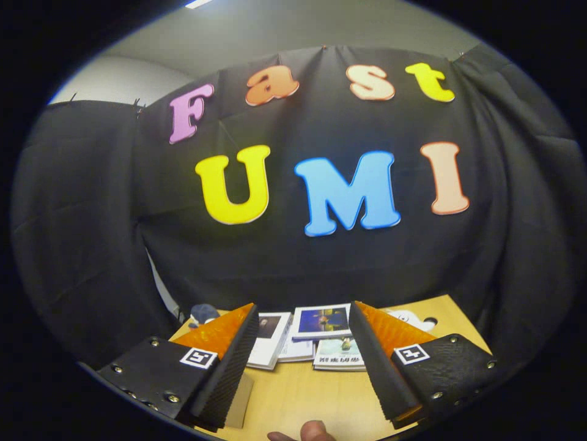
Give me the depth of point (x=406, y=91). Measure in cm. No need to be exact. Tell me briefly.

It's roughly 49cm from the lens.

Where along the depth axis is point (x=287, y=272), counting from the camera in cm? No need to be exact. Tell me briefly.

Close to 74cm.

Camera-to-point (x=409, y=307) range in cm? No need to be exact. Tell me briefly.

That's 61cm.

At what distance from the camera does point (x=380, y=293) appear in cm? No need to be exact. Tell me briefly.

68cm or so.

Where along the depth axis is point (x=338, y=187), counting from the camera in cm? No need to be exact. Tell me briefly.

Somewhere near 63cm.

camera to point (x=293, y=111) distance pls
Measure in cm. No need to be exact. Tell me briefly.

It's 61cm away.

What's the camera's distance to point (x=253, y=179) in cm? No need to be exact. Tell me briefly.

68cm or so.

